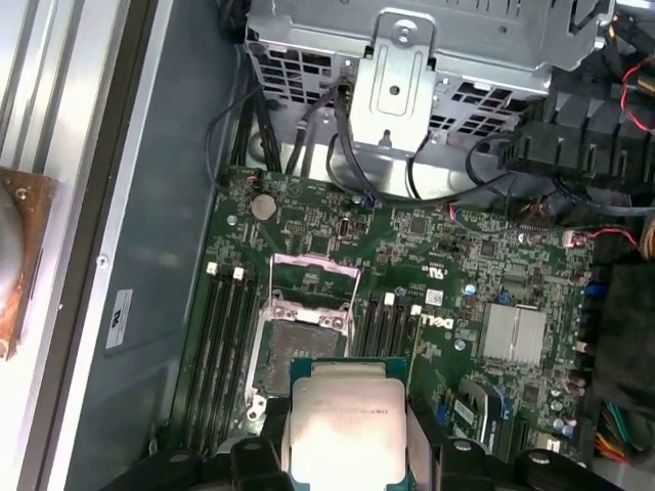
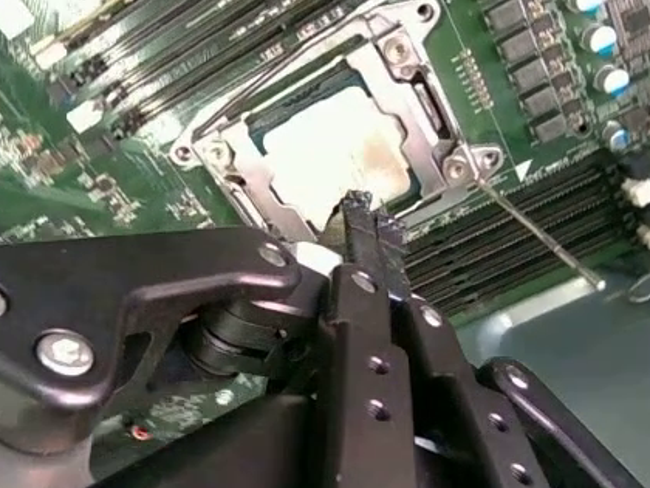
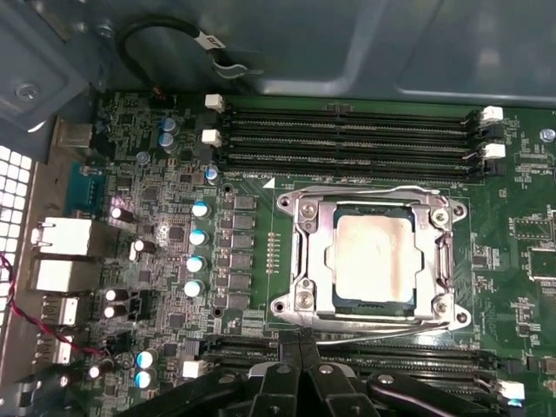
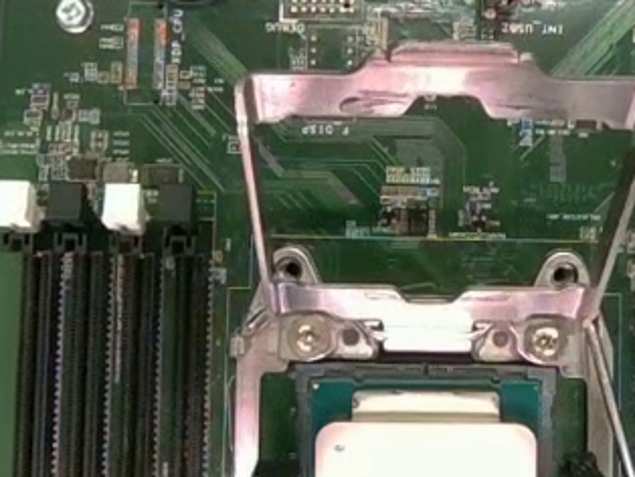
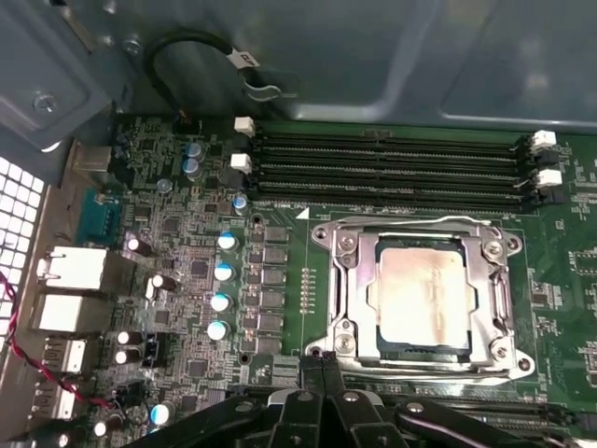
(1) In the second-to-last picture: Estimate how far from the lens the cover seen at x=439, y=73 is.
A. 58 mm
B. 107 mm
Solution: B.
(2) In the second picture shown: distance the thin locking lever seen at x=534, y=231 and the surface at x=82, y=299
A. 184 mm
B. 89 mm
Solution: A.
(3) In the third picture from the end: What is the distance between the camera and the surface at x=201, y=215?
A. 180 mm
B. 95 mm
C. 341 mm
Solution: A.
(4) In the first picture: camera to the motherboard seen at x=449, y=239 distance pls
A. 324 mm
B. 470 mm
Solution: A.
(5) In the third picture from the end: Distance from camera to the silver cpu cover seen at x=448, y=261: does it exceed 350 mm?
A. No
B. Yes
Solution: A.
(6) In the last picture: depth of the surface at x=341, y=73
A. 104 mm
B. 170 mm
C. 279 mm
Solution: B.
